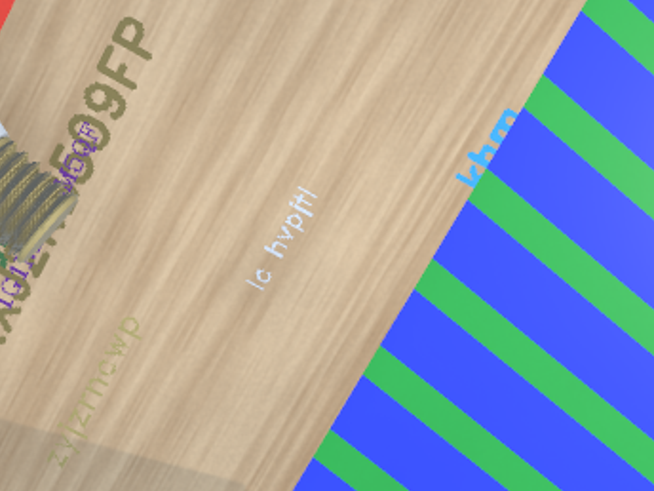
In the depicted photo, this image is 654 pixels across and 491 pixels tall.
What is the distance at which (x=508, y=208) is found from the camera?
163 mm

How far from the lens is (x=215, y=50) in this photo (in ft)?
0.512

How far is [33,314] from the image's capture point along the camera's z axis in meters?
0.160

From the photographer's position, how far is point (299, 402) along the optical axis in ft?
0.541

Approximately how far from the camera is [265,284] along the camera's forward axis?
0.531 ft

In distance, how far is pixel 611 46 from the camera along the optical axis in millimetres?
160

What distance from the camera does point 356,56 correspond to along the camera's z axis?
157mm

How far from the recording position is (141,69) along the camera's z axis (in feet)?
0.511

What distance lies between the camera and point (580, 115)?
162 mm
